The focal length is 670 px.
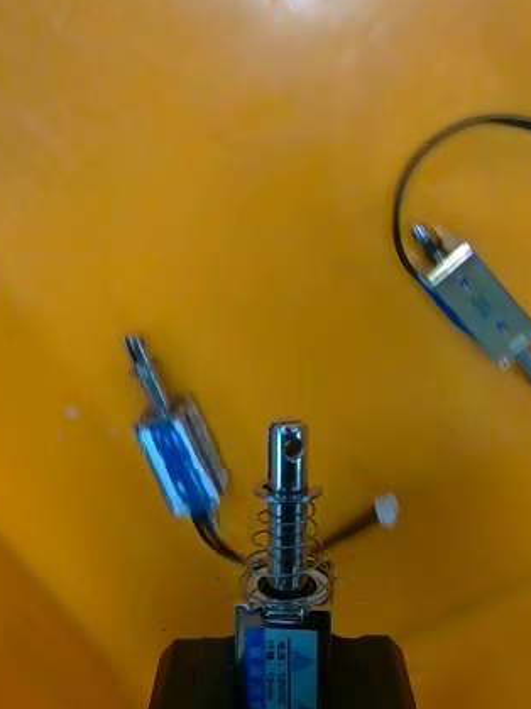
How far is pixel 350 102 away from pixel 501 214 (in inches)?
1.87

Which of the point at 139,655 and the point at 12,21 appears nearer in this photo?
the point at 12,21

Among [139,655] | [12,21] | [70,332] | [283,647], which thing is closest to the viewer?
[283,647]

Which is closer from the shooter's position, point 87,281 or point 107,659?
point 87,281

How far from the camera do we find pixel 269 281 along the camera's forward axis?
17.7 centimetres

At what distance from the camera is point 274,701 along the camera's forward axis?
0.311ft

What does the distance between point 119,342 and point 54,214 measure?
0.04 meters

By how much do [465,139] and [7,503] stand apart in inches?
6.59

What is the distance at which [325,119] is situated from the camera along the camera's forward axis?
0.16 meters

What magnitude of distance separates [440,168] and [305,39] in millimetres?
45

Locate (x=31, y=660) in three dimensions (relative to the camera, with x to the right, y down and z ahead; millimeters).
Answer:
(-69, 91, 199)

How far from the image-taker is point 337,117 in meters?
0.16

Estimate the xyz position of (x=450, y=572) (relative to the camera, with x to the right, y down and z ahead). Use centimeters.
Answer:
(5.7, 6.7, 20.4)

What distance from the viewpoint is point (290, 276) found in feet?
0.58

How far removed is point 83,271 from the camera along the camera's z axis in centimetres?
17.9

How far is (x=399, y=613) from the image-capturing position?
0.21 m

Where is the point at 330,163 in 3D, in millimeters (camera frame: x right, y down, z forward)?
(16, -48, 166)

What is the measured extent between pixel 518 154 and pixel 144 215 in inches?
3.78

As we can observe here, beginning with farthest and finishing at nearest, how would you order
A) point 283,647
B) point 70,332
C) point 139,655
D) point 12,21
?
point 139,655
point 70,332
point 12,21
point 283,647

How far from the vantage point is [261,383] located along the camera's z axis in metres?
0.19

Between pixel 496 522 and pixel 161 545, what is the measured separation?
0.10 m

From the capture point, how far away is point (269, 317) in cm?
18.1

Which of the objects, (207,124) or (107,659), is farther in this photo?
(107,659)
